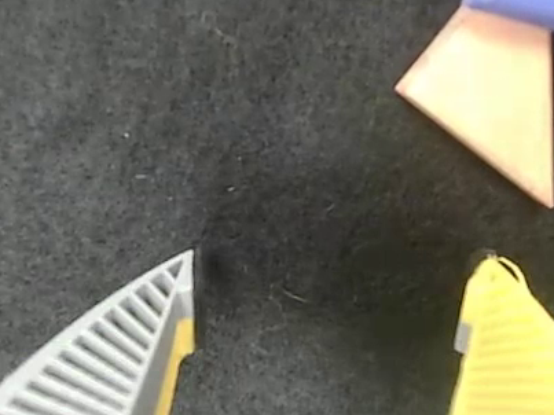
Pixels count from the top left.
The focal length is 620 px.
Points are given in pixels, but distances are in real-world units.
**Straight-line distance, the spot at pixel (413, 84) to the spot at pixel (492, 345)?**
About 46 mm

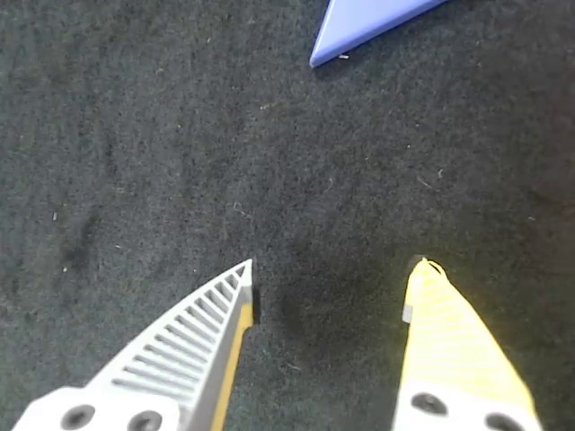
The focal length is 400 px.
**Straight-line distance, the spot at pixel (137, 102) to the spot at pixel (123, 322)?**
About 79 mm

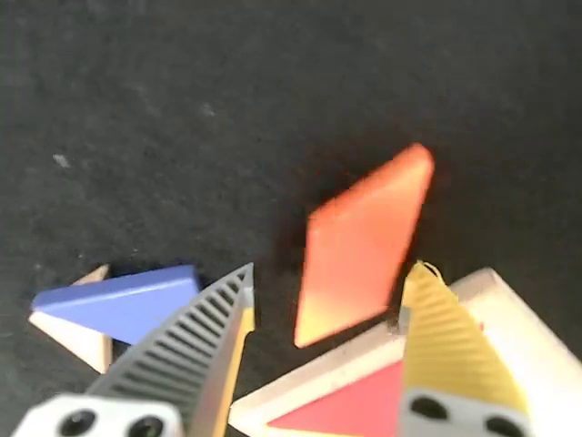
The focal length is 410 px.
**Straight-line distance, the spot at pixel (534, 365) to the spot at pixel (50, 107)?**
About 171 mm

